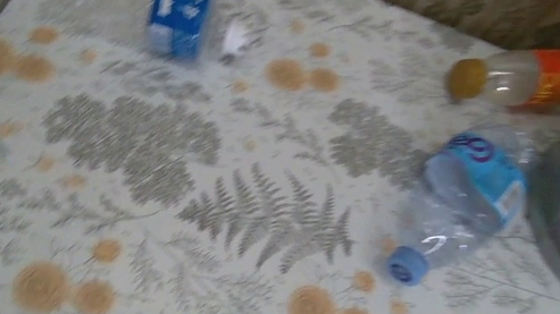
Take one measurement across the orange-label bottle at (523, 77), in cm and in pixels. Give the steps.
Actual span: about 5.9 cm
Edge pixels: (523, 50), (523, 108)
Span in pixels = 108 - 50 = 58 px
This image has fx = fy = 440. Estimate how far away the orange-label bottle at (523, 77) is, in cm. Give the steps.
Depth = focal length * actual span / span in pixels = 440 * 5.9 / 58 = 44.8 cm
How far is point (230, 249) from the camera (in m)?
0.377
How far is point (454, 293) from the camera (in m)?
0.404
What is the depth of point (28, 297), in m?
0.334
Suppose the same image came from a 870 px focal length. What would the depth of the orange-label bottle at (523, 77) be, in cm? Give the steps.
Depth = focal length * actual span / span in pixels = 870 * 5.9 / 58 = 88.5 cm
